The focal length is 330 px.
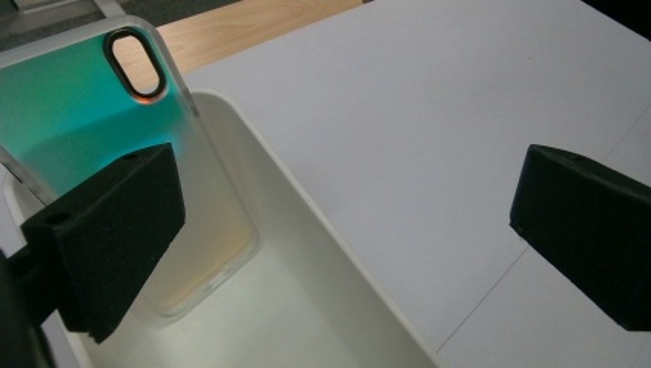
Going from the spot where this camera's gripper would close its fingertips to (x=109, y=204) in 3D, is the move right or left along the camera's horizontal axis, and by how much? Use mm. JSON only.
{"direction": "left", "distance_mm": 45}

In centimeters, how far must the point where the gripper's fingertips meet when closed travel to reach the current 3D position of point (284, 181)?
5.0

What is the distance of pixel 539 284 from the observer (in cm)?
24.1

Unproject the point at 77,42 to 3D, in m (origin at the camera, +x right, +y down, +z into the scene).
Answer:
(-0.092, -0.053, 0.122)

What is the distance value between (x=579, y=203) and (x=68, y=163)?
0.176 m

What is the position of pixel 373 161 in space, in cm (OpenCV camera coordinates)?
(4.0, -1.9, 27.7)

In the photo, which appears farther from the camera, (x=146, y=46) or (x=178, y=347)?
(x=178, y=347)

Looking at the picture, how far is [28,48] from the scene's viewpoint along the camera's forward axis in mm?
116

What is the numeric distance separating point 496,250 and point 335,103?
0.181 m

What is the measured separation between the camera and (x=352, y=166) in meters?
0.272

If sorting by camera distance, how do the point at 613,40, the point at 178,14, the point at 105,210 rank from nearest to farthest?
the point at 105,210
the point at 613,40
the point at 178,14

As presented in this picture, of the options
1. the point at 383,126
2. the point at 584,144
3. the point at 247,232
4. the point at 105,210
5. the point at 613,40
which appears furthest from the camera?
the point at 613,40

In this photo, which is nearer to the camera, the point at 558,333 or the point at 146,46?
the point at 146,46

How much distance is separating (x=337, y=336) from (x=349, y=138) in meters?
0.157

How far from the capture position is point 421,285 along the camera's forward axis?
0.748 ft

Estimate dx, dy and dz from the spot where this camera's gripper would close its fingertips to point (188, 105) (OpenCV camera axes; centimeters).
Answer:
(-7.2, -3.4, 5.4)

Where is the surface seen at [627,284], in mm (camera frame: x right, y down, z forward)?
(57, 19, 63)

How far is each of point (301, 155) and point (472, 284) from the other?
15.8 centimetres

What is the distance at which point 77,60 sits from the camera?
12.5 cm

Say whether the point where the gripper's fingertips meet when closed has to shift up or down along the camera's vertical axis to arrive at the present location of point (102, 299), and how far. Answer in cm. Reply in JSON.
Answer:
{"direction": "down", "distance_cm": 2.6}

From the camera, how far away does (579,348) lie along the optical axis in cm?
22.1

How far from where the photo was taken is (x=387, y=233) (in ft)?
0.803

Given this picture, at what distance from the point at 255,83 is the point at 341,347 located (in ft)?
0.749

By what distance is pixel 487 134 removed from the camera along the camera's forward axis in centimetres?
31.2

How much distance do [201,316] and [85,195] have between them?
0.515ft

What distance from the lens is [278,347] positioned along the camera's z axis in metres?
0.194

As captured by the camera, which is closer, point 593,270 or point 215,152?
point 593,270
